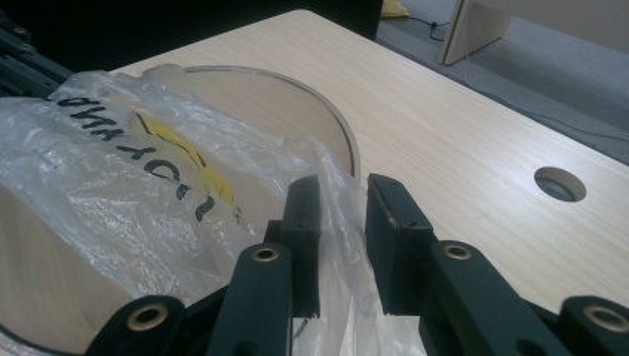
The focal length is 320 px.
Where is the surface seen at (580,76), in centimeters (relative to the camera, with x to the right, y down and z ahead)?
(136.7, -52.0, 163.9)

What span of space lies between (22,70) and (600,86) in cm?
214.9

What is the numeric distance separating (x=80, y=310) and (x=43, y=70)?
0.188m

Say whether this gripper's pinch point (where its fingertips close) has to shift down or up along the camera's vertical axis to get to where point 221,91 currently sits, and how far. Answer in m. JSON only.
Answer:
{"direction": "up", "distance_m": 0.063}

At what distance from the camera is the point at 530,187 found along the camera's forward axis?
343 millimetres

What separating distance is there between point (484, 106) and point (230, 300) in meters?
0.468

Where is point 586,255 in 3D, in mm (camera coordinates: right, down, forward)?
(248, 71, 290)

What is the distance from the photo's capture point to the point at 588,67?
1694 millimetres

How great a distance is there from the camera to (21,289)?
0.271 m

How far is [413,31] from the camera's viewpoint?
191.5cm

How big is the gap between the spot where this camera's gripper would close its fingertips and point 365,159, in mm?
262

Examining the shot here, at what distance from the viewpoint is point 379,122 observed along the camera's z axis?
0.412 metres

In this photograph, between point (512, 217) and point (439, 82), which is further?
point (439, 82)

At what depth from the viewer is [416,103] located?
439mm

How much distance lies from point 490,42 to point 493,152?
71.30 inches

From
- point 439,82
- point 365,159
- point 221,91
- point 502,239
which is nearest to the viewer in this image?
point 221,91

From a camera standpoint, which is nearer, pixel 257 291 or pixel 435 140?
pixel 257 291

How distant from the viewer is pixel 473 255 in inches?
2.62

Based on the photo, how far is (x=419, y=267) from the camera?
74 mm

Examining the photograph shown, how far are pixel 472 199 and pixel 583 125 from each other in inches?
58.50

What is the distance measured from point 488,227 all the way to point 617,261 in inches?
4.30

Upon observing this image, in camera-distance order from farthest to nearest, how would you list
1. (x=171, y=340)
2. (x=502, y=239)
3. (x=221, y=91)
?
(x=502, y=239), (x=221, y=91), (x=171, y=340)

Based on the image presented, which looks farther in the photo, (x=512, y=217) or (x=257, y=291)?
(x=512, y=217)

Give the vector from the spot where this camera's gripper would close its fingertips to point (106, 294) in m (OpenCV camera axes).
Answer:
(-0.183, 0.091, 0.155)

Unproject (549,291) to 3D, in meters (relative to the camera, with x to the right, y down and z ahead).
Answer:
(0.198, 0.095, 0.269)

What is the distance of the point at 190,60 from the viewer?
511 mm

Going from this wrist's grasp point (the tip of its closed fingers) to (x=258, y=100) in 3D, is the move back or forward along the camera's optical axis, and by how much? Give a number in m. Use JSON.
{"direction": "forward", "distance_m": 0.094}
